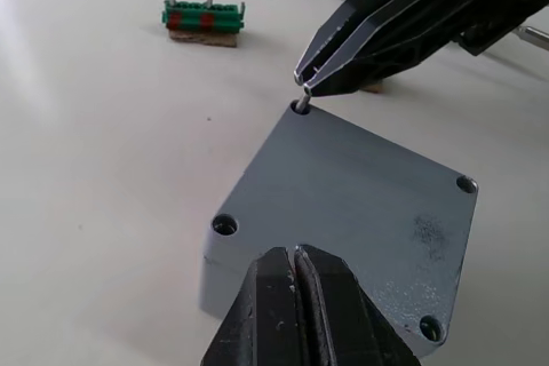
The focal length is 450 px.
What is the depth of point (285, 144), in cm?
16.2
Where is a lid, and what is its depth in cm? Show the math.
Location: (350, 222)
Edges: (224, 203), (463, 253)
Span in pixels = √((463 - 224)² + (253 - 203)²) = 244 px
Physical span ≈ 8.2 cm
Depth = focal length · physical span / span in pixels = 450 · 8.2 / 244 = 15.1 cm
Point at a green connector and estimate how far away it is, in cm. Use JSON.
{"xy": [206, 17], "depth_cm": 27.3}
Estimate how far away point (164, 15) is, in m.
0.271
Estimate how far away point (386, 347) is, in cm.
6.5
